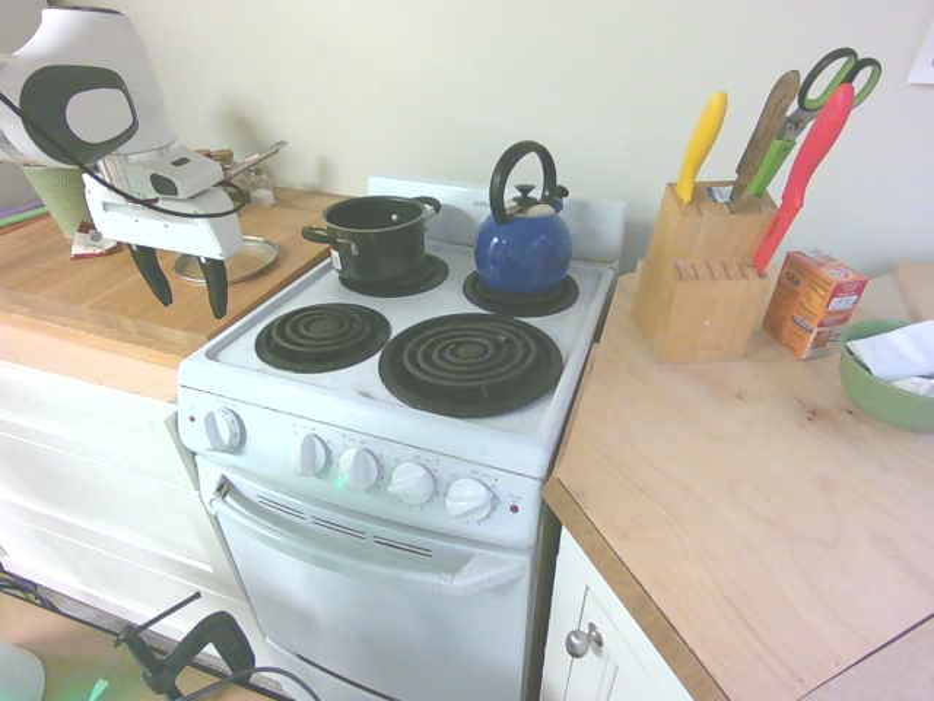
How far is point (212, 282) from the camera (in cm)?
69.7
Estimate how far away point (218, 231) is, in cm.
63.5
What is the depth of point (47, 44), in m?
0.502
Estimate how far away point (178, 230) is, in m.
0.654
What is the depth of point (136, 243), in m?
0.694
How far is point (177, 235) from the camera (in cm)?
66.0
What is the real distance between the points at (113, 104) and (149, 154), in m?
0.074
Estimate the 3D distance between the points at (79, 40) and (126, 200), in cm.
16.9
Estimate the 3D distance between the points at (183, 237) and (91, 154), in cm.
14.2
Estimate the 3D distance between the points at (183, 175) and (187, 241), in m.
0.086
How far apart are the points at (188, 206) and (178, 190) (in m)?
0.021
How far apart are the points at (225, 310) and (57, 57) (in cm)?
31.9
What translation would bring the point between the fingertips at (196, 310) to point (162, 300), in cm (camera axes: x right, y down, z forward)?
-4.2, -1.3, -0.4
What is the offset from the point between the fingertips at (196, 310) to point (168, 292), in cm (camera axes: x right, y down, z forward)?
-3.8, -2.4, 0.3
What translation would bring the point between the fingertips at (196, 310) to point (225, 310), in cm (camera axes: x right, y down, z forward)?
4.5, 0.1, -1.5
